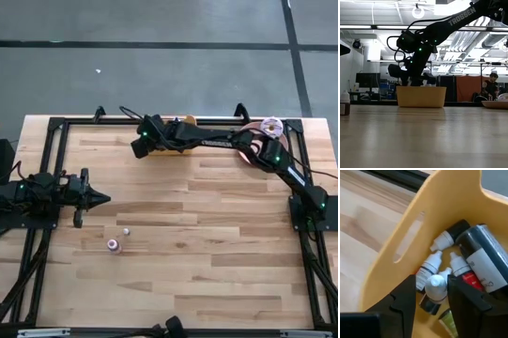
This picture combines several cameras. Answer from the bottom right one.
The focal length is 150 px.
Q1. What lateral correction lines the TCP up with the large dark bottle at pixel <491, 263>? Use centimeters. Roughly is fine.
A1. My estimate is 5cm right.

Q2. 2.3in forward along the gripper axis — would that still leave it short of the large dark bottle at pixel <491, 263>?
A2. No.

